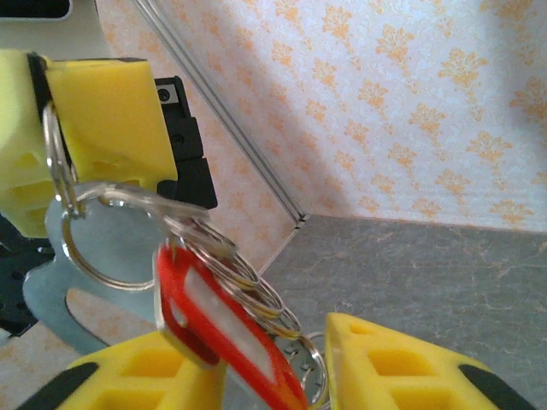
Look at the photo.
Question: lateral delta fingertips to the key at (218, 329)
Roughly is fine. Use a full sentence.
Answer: The lateral offset of the key at (218, 329) from the gripper fingertips is 1 cm to the left.

